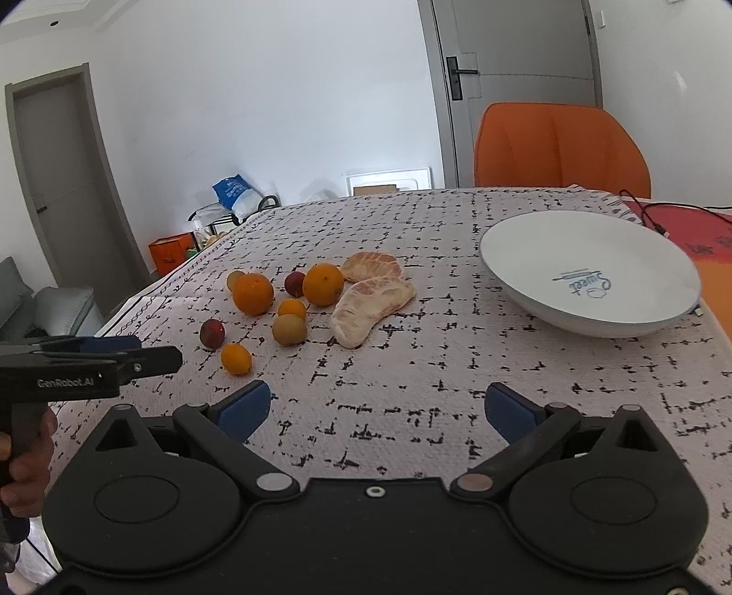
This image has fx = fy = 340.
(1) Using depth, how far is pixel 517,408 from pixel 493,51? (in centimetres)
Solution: 180.0
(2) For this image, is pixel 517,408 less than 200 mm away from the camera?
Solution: yes
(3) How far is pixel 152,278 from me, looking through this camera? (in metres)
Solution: 2.442
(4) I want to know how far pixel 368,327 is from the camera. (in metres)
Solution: 0.267
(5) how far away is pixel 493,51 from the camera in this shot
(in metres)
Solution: 1.267
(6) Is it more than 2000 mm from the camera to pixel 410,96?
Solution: no
